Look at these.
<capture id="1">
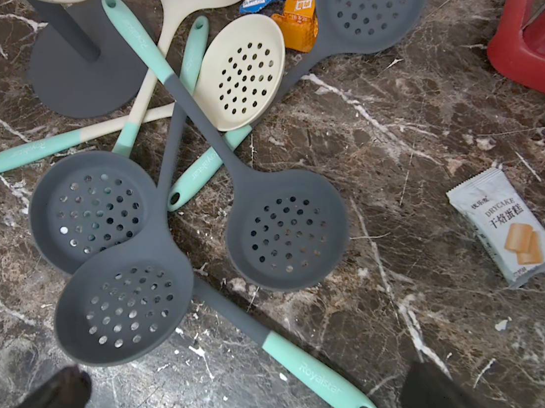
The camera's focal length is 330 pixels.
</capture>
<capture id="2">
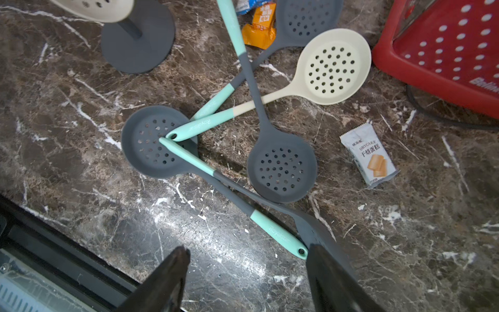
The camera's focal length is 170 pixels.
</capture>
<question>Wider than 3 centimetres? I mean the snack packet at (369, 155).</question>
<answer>Yes</answer>
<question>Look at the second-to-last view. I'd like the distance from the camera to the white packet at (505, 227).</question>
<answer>Roughly 27.2 centimetres.</answer>
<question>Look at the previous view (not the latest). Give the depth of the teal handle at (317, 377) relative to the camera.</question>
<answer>It's about 25.8 centimetres away.</answer>
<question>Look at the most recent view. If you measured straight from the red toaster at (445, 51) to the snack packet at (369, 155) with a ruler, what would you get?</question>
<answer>I get 14.4 centimetres.</answer>
